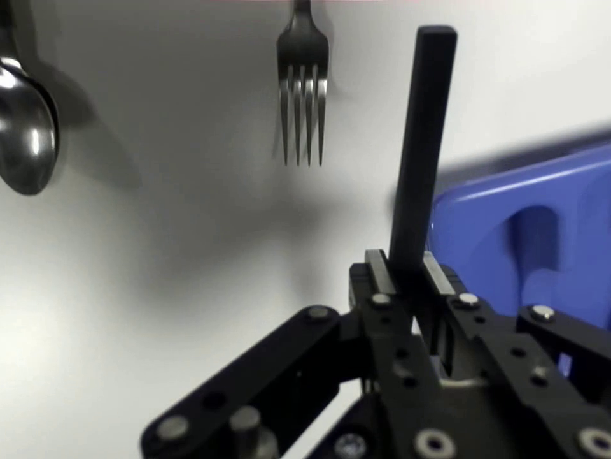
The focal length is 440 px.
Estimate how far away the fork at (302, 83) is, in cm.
22.5
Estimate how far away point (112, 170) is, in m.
0.259
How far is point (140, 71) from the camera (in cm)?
22.8
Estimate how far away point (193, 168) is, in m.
0.259
